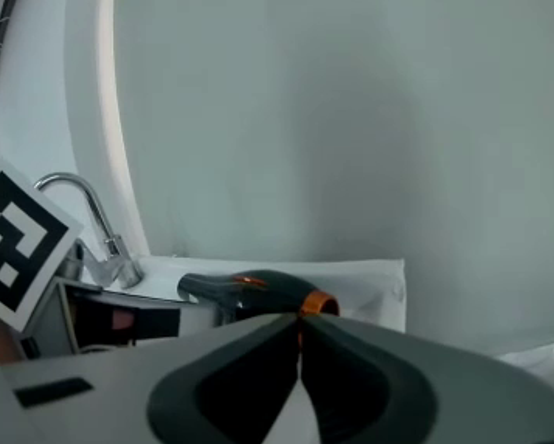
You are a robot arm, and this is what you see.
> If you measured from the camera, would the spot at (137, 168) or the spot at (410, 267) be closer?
The spot at (410, 267).
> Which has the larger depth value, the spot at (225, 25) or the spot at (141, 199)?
The spot at (141, 199).
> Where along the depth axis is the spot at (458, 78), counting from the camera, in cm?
26.5 centimetres.
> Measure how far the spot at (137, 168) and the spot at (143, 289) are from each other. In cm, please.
38.5 centimetres.
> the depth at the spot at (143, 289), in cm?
45.9 centimetres.
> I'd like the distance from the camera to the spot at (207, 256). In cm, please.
63.6 centimetres.
